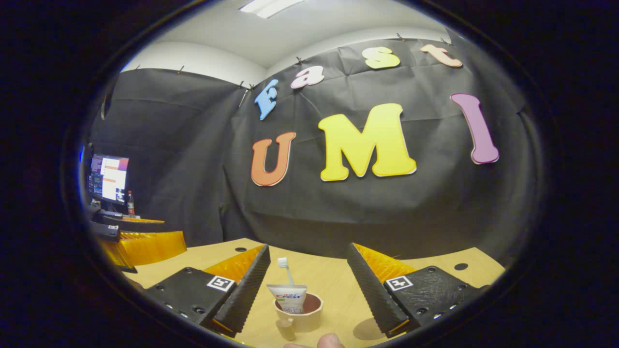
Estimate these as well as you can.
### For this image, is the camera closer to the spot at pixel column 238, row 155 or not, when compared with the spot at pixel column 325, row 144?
No.

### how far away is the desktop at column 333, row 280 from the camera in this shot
36.0 centimetres.

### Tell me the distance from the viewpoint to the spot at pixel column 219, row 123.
112.6 centimetres.

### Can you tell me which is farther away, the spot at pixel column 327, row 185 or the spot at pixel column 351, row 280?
The spot at pixel column 327, row 185.

